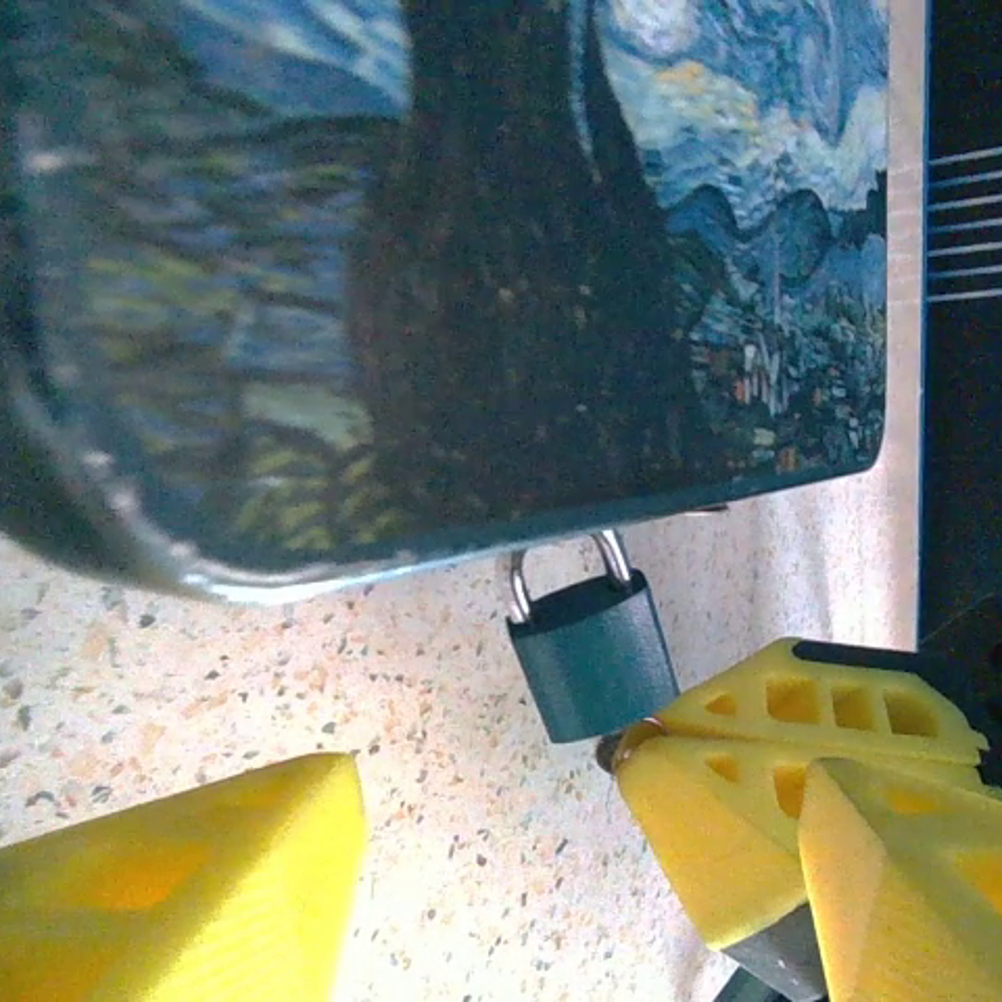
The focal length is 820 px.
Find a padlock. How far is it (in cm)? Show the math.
Location: (591, 646)
Edges: (517, 656), (656, 616)
Apparent span = sqrt((656 - 517)**2 + (656 - 616)**2) = 145 px
Actual span ~ 2.4 cm
Depth = focal length * actual span / apparent span = 820 * 2.4 / 145 = 13.6 cm
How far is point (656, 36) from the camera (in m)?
0.09
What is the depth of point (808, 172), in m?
0.12
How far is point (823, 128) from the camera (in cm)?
12.8
